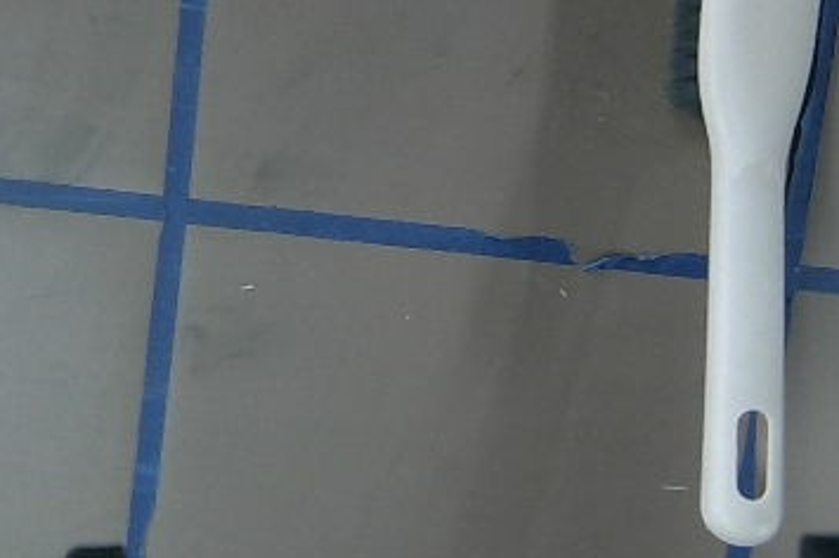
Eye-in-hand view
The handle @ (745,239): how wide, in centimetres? 2.3
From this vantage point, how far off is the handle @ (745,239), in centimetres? 35.8
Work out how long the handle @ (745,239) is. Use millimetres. 122
